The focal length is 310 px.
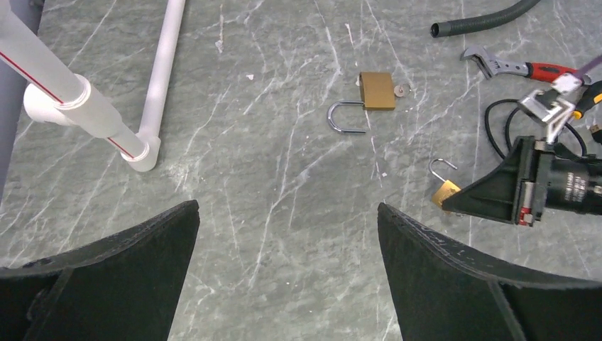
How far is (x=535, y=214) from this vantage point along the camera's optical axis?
1.065 ft

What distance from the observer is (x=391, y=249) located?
0.414 ft

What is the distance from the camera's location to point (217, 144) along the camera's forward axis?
443 mm

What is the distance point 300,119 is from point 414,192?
203 mm

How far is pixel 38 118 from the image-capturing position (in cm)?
26.1

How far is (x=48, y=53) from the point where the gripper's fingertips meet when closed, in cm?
20.4

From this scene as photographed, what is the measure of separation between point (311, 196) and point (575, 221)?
1.356 feet

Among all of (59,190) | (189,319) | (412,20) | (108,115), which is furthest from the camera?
(412,20)

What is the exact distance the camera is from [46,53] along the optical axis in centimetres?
20.7

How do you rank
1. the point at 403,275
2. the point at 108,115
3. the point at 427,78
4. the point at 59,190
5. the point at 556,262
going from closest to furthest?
the point at 403,275, the point at 108,115, the point at 59,190, the point at 556,262, the point at 427,78

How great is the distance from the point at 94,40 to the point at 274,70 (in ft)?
0.942

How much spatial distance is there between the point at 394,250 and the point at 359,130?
1.213 feet

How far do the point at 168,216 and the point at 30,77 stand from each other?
0.179m

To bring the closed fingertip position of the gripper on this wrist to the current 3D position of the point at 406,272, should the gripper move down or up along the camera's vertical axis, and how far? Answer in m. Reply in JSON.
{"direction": "down", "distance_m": 0.018}

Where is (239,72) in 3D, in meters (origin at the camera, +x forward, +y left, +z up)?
(0.489, 0.097, 0.160)

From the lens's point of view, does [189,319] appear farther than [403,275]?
Yes

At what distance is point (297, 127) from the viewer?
0.468 meters

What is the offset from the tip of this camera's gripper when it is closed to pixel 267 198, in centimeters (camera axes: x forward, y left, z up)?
(27.6, 3.9, -1.9)

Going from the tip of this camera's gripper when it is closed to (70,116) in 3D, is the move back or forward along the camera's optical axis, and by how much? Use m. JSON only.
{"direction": "forward", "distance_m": 0.103}

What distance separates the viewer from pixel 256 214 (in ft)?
1.366

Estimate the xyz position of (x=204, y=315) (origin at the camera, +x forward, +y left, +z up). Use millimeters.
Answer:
(369, 115, -172)

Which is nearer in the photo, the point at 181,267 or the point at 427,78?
the point at 181,267

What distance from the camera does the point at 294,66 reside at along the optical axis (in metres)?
0.505

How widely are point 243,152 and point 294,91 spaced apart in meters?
0.132

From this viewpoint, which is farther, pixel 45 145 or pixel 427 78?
pixel 427 78

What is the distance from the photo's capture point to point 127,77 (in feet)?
1.519

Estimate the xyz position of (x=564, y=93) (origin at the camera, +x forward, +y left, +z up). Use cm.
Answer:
(32.1, -28.0, 8.4)
